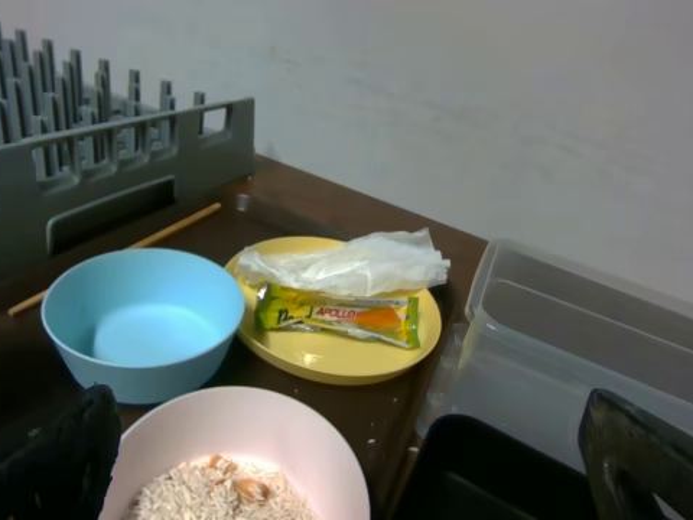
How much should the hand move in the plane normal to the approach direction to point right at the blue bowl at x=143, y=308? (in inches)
Left: 5.9 in; down: 4.2 in

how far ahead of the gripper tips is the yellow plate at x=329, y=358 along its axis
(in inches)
8.4 in

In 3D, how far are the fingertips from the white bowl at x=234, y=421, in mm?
168 mm

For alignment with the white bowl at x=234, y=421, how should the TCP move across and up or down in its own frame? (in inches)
Left: 2.3 in; down: 4.3 in

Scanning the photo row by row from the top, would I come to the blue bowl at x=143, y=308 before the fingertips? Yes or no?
Yes

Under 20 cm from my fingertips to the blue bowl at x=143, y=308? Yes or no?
No

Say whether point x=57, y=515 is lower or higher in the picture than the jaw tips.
Lower

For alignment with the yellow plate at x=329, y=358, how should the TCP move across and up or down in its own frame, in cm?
Left: 1.2 cm; down: 14.2 cm

